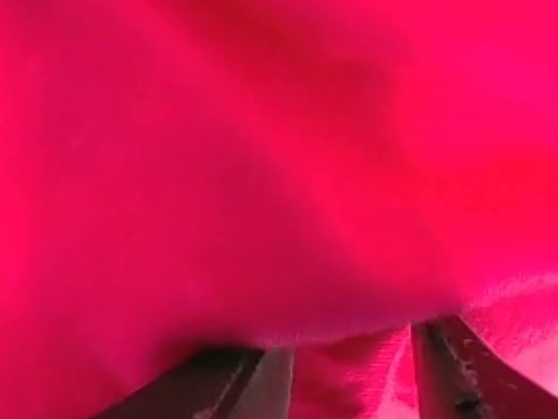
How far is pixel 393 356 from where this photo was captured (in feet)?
0.487

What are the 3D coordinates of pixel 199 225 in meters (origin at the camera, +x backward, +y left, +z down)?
(-0.122, 0.012, 0.003)

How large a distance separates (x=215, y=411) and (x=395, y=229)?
5.1 cm

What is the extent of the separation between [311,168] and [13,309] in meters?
0.053

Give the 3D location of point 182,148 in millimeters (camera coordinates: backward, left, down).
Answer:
(-118, 14, -9)

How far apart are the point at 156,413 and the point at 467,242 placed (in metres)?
0.066

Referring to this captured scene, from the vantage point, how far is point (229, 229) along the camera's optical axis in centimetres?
12.2

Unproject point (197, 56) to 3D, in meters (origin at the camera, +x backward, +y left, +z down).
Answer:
(-0.112, 0.011, -0.021)

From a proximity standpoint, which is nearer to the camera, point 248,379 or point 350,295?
point 248,379

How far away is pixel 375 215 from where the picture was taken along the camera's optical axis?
0.416 feet

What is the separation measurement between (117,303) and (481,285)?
6.1 cm

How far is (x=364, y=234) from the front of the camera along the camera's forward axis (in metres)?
0.126

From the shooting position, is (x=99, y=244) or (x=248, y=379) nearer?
(x=248, y=379)

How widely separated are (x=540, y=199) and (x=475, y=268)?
17 mm

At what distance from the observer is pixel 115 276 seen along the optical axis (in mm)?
125

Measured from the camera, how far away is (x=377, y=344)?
144 millimetres

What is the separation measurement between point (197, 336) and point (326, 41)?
49mm

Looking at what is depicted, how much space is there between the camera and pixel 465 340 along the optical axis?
0.115 metres

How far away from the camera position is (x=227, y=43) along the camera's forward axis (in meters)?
0.113

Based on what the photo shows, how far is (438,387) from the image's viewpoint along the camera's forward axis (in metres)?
0.096
